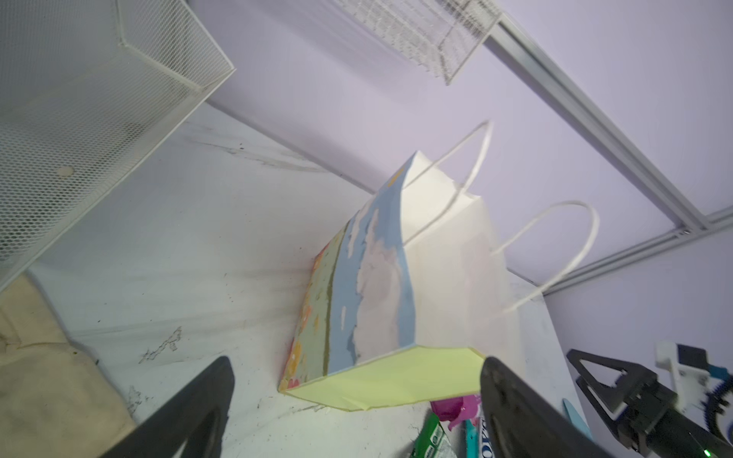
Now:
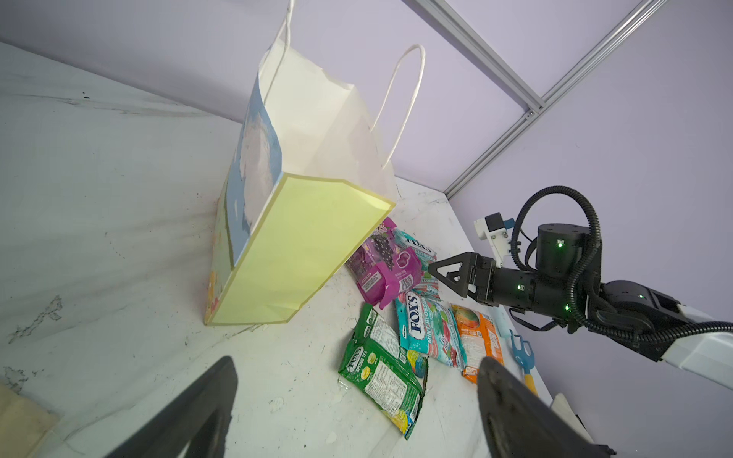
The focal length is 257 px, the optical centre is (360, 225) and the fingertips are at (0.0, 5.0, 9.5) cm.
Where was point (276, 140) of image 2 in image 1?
[410, 293]
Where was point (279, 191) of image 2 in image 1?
[403, 352]
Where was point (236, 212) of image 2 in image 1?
[343, 320]
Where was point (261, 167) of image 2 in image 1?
[386, 309]
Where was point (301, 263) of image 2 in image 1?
[390, 387]
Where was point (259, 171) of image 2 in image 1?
[383, 310]
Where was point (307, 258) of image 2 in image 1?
[396, 386]
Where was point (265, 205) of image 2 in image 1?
[383, 355]
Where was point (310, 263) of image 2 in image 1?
[398, 389]
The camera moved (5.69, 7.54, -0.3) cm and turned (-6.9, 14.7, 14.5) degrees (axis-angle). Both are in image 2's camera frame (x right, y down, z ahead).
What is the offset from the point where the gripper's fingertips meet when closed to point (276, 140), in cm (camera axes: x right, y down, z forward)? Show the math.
Same point in image 1: (410, 293)
Lens distortion: small, but non-square pixels can throw off triangulation
Depth ≈ 18.8 cm
Right of the camera ≈ -6.2 cm
Down from the camera ≈ -5.8 cm
From the fingertips = (right, down, depth) - fingertips = (-6.2, -5.8, 18.8) - (0.0, 5.0, 9.5) = (-6.2, -10.8, 9.3) cm
Between the fingers? no
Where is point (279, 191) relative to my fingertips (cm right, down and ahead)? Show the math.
Same point in image 1: (403, 352)
Lens distortion: small, but non-square pixels can throw off triangulation
Depth ≈ 18.3 cm
Right of the camera = (x - centre x) * depth / focal length = (279 - 360) * 18.3 / 257 = -5.8 cm
Down from the camera = (y - centre y) * depth / focal length = (191 - 225) * 18.3 / 257 = -2.4 cm
From the fingertips = (right, down, depth) - fingertips = (-5.8, -2.4, 18.3) - (0.0, 5.0, 9.5) = (-5.8, -7.4, 8.8) cm
Between the fingers? no
